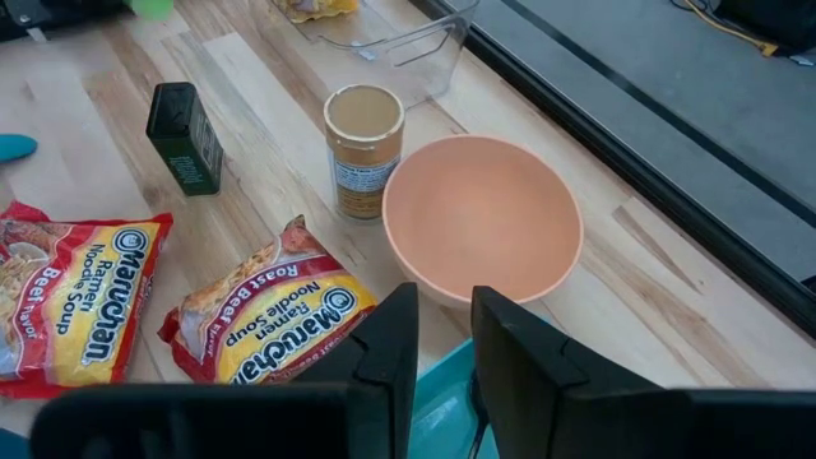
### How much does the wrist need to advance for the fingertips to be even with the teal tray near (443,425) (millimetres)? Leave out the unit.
128

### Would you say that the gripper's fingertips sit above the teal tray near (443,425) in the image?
yes

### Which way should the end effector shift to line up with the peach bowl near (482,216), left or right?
right

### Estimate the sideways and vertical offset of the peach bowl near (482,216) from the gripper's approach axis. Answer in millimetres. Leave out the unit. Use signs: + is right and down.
55, 62

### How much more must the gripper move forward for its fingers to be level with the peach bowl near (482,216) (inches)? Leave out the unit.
10.1

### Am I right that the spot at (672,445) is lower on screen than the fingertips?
yes

